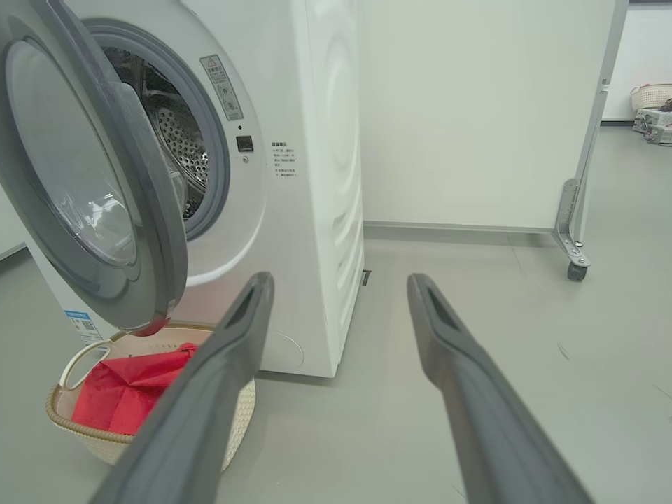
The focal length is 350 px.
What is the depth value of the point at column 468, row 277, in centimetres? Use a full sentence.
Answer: The point at column 468, row 277 appears at a camera distance of 99.0 cm.
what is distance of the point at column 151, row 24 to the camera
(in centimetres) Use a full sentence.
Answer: The distance from the camera to the point at column 151, row 24 is 43.9 cm.
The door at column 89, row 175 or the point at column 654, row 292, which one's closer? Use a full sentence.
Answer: Weighing the point at column 654, row 292 against the door at column 89, row 175 for camera distance, the nearer is the door at column 89, row 175.
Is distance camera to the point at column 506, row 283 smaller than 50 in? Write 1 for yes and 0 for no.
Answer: 1
